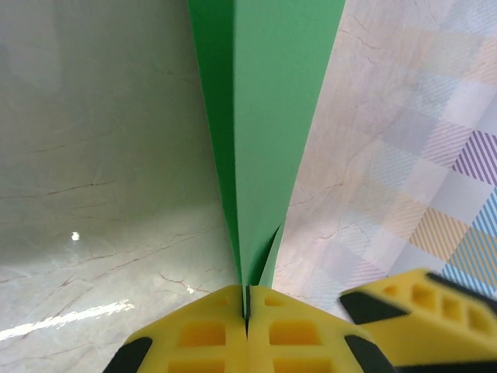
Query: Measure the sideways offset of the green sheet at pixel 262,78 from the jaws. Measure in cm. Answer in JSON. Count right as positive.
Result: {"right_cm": 0.6}
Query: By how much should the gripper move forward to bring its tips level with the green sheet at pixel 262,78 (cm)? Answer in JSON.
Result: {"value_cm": 4.2}
